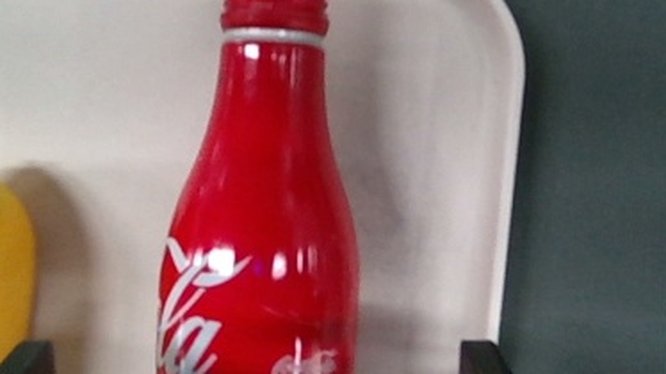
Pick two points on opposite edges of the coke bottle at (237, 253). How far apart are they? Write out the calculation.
Actual span ≈ 4.5 cm
Edge pixels: (164, 250), (356, 258)
Span in pixels = √((356 - 164)² + (258 - 250)²) = 192 px
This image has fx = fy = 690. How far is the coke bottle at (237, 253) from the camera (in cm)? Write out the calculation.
Depth = focal length · actual span / span in pixels = 690 · 4.5 / 192 = 16.2 cm
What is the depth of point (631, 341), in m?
0.20
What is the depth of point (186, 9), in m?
0.22
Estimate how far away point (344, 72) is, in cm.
21.2
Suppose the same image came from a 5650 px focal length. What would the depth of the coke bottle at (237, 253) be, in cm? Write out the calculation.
Depth = focal length · actual span / span in pixels = 5650 · 4.5 / 192 = 132.4 cm
